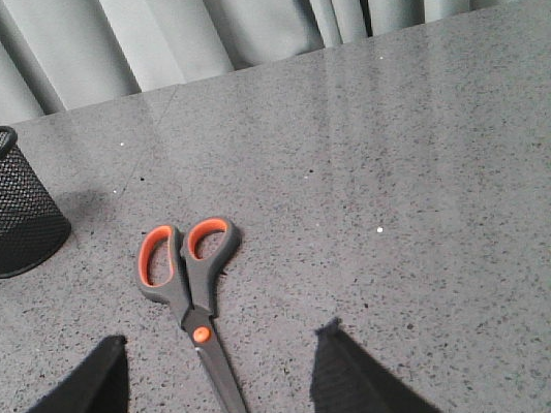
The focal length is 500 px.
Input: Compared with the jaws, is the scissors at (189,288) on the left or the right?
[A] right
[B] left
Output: [B] left
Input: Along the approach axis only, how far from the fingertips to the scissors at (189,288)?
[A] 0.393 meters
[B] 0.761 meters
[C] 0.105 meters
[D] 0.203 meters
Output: [D] 0.203 meters
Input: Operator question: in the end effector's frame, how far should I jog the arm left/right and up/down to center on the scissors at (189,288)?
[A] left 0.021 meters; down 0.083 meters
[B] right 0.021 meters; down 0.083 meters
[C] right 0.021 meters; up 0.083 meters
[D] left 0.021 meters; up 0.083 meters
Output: [A] left 0.021 meters; down 0.083 meters
